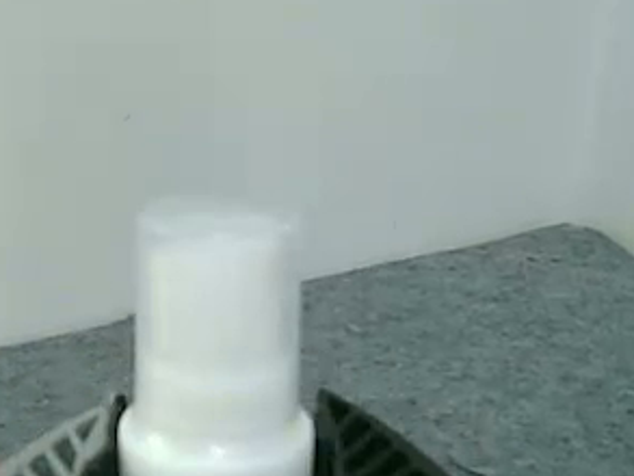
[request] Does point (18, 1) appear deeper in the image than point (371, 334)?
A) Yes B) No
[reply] B) No
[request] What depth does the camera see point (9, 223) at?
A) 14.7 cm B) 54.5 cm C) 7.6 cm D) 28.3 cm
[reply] B) 54.5 cm
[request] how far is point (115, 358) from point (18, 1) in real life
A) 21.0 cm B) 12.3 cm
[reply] A) 21.0 cm
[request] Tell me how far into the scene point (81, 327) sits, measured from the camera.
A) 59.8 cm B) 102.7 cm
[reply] A) 59.8 cm
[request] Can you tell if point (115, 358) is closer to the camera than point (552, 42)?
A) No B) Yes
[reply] B) Yes
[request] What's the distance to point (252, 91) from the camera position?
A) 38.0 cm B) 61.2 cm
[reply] B) 61.2 cm
